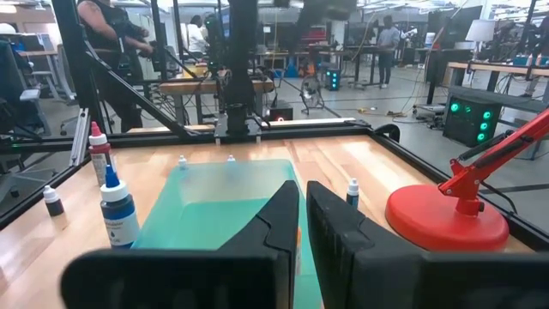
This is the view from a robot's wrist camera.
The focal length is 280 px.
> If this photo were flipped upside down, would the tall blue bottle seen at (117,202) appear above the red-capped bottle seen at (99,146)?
yes
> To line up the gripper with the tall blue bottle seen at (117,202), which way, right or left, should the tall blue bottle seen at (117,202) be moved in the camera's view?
right
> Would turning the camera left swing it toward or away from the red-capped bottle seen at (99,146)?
toward
